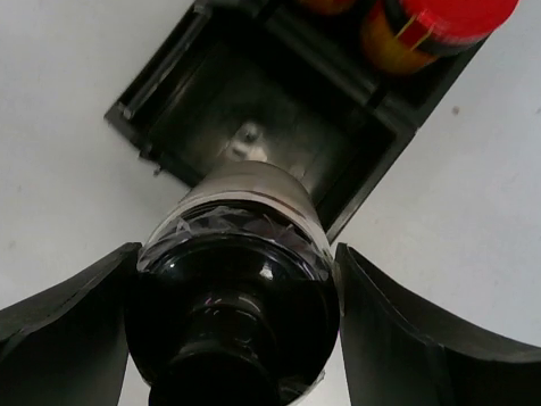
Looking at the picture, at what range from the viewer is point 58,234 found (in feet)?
1.146

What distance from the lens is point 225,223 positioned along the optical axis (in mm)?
118

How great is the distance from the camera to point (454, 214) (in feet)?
1.233

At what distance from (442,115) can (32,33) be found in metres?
0.340

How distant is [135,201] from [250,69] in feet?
0.460

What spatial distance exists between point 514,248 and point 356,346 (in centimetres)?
32.4

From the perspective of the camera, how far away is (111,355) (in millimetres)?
112

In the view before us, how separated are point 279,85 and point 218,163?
0.079 m

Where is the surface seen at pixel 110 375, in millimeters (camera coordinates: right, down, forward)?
(-41, 44, 112)

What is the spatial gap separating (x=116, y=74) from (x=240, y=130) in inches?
4.27

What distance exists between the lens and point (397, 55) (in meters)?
0.287

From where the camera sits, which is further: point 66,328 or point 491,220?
point 491,220

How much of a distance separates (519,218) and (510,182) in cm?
3.2

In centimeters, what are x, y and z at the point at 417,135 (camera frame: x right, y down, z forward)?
(12.2, -5.6, 37.3)

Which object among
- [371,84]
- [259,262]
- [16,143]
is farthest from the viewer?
[16,143]

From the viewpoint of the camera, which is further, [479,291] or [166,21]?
[479,291]

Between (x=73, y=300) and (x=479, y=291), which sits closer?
(x=73, y=300)

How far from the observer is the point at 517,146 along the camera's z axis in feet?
1.246

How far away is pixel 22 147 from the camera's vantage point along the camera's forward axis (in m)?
0.346

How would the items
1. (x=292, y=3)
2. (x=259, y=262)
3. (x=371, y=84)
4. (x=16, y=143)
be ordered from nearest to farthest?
1. (x=259, y=262)
2. (x=371, y=84)
3. (x=292, y=3)
4. (x=16, y=143)

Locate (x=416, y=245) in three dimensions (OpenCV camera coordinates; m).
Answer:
(0.121, 0.035, 0.374)

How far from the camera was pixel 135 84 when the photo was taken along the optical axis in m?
0.318

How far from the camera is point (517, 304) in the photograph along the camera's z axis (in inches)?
15.01
